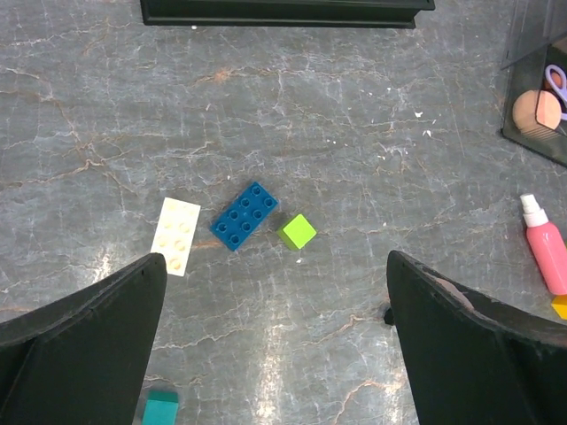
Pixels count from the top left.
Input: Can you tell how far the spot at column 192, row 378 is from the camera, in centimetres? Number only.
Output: 33.4
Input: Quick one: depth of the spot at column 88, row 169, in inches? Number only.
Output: 13.0
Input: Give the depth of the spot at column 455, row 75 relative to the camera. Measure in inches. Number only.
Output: 18.7
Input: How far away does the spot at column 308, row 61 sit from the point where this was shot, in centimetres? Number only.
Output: 41.4
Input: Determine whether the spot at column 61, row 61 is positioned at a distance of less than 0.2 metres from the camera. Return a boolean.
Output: False
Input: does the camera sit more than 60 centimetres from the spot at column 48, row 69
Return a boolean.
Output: False
